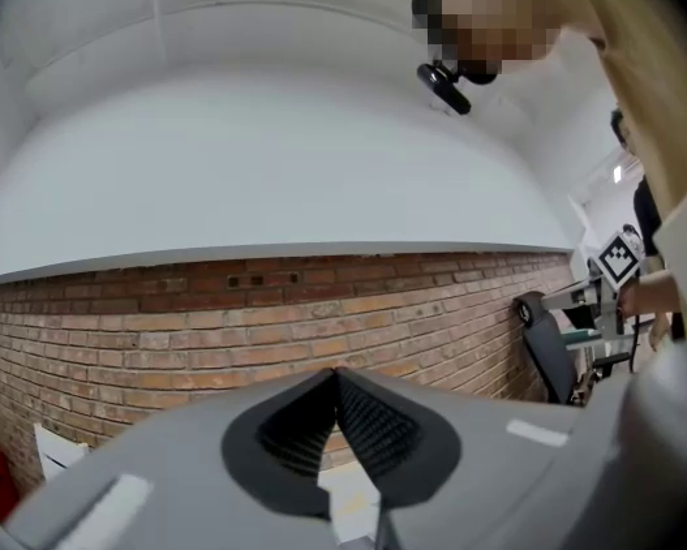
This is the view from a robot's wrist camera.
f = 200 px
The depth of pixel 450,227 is 73.6 cm.
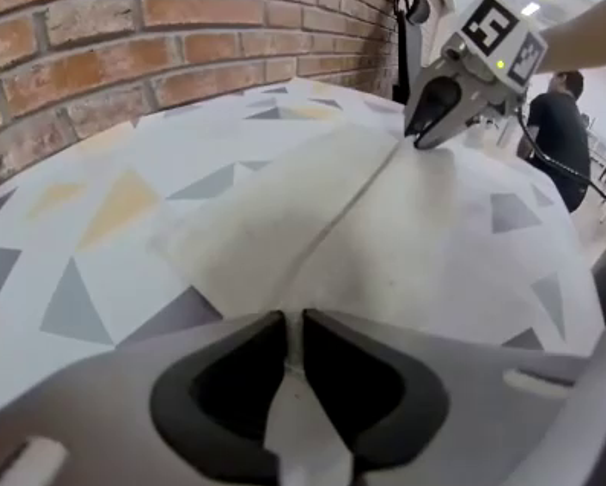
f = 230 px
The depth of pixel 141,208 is 16.2 cm.
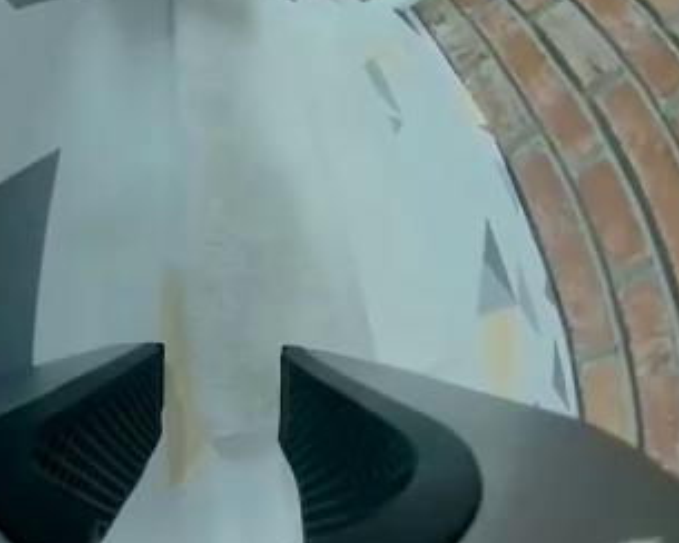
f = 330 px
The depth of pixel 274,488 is 12.2 cm.
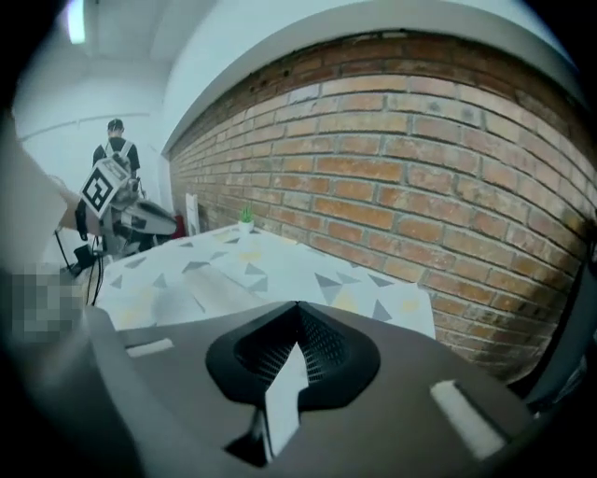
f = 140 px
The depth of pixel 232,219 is 73.2 cm.
